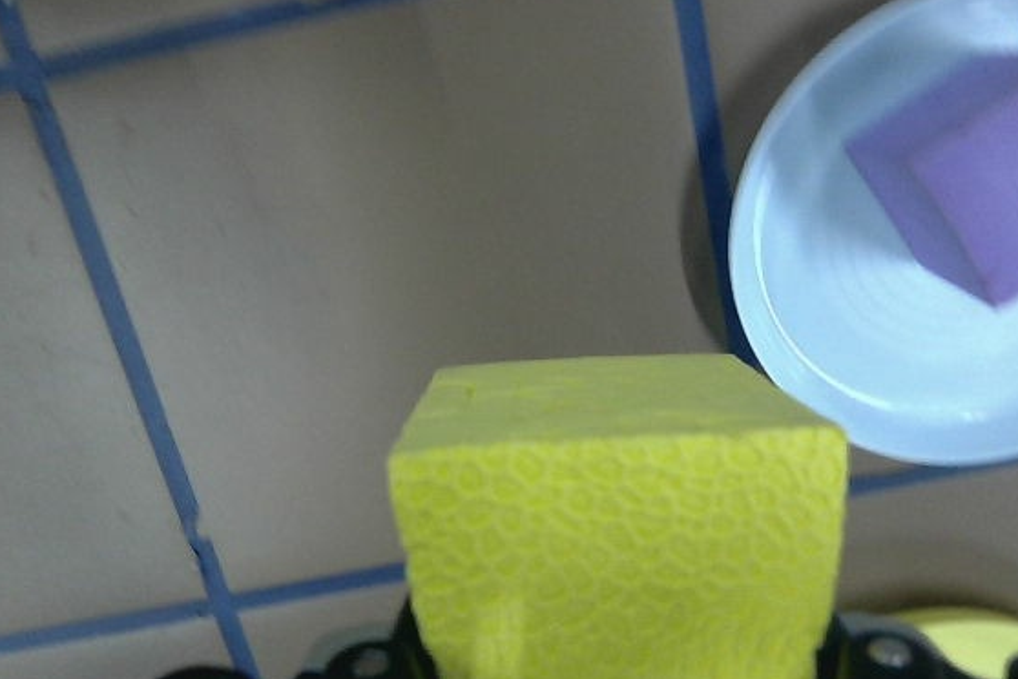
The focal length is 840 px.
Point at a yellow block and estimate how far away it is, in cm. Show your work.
Pixel: (619, 532)
Endpoints: (398, 529), (841, 529)
Apparent size = 841 - 398 = 443 px
Physical size ≈ 6.1 cm
Distance = focal length · physical size / apparent size = 840 · 6.1 / 443 = 11.6 cm
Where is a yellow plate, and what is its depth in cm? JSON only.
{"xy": [947, 630], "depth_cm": 37.8}
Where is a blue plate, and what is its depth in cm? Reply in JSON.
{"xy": [836, 258], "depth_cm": 33.5}
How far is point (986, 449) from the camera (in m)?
0.35
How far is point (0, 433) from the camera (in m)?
0.35
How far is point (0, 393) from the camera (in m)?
0.35
